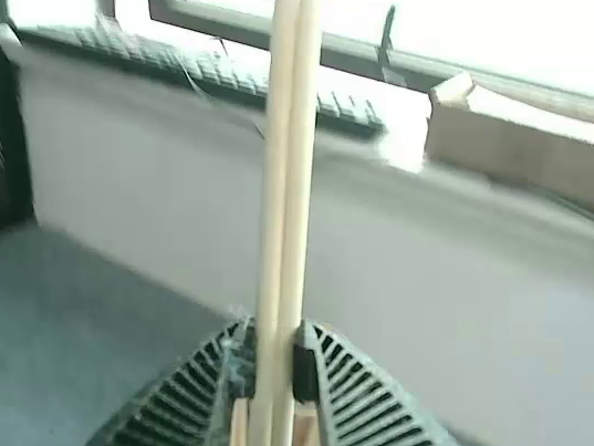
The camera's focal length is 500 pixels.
(1) From this vantage point, how far off is the spot at (434,434) in millimeters? Number only.
Solution: 85
(2) What's the length of the vector from the spot at (434,434) to the spot at (24,232) in millimeters? Number only.
Solution: 734
(3) What distance is there between the spot at (538,350) and the spot at (106,341) in millimeters? Number only.
Solution: 450
(4) am i right that the spot at (24,232) is further from camera than the spot at (106,341)
Return a boolean.
Solution: True
(5) How far back from the lens is the spot at (552,386) in millimeters? Number only.
Solution: 496
(6) Checking: how far is the spot at (362,157) from the spot at (552,386) in millimeters? Number only.
Solution: 299
(7) Does the spot at (112,105) or the spot at (362,157) sit farther from the camera?
Solution: spot at (112,105)
